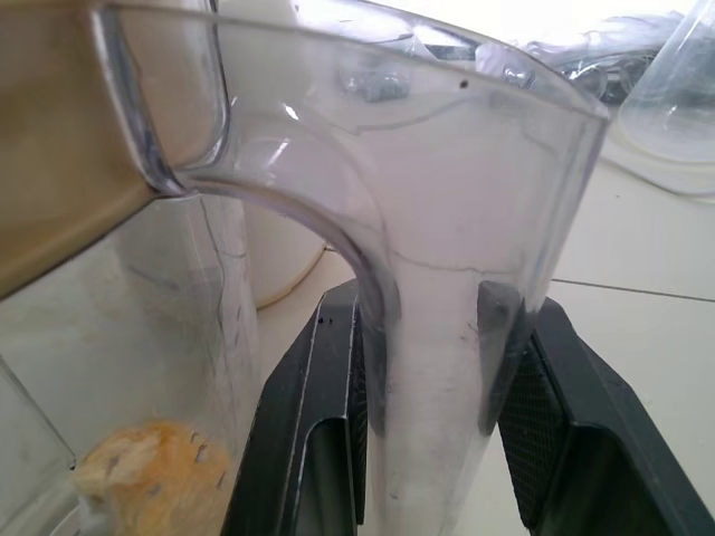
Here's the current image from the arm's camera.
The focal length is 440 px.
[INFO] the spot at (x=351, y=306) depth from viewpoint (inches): 3.0
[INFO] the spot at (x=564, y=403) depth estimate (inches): 2.4
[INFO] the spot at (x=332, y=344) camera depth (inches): 2.8
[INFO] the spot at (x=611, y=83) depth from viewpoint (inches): 15.5
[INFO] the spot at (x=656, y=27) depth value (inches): 14.1
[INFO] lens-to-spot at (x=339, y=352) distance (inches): 2.7
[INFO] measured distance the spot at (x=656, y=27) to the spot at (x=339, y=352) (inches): 17.4
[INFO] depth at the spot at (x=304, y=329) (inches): 2.8
